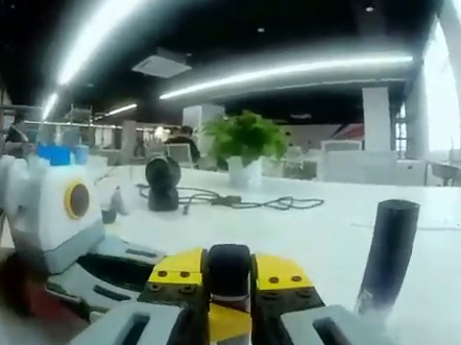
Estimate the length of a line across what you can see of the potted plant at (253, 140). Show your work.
Actual size ≈ 27.9 cm
Edges: (218, 163), (277, 125)
Size in the image = √((277 − 218)² + (163 − 125)²) = 70 px
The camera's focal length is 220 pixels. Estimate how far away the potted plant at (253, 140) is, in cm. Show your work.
Distance = focal length × actual size / size in the image = 220 × 27.9 / 70 = 87.7 cm
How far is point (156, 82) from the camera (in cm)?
433.7
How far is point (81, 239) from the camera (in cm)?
11.6
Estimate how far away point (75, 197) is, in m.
0.113
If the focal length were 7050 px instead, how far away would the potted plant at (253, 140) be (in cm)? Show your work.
Distance = focal length × actual size / size in the image = 7050 × 27.9 / 70 = 2809.9 cm
